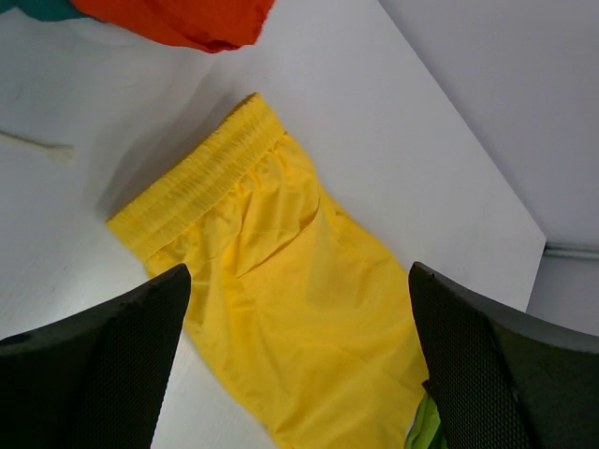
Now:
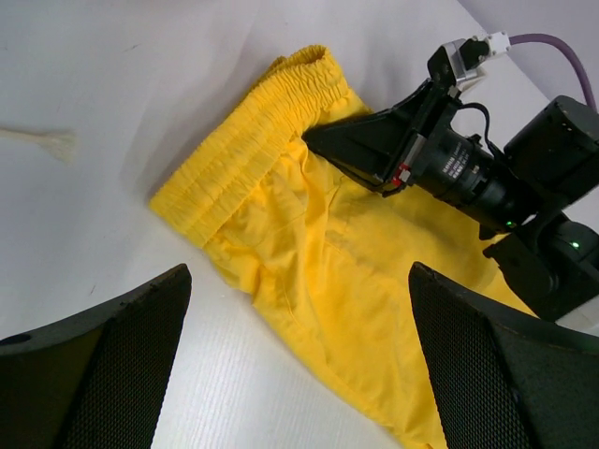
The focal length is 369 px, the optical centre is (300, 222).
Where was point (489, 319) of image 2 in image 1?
on the gripper
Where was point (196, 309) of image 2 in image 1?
hidden
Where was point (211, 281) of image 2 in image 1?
hidden
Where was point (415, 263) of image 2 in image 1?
on the gripper
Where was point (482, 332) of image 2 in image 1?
on the gripper
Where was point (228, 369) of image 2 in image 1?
hidden
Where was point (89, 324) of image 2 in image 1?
on the gripper
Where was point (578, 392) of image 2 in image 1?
on the gripper
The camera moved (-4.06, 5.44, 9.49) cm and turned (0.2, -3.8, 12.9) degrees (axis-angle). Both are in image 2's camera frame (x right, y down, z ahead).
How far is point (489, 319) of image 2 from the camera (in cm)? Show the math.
Same point in image 1: it moves with the camera, so can't triangulate
Depth ~ 8.8 cm
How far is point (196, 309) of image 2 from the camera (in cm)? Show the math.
Same point in image 1: hidden, so can't triangulate
Depth ~ 25.8 cm
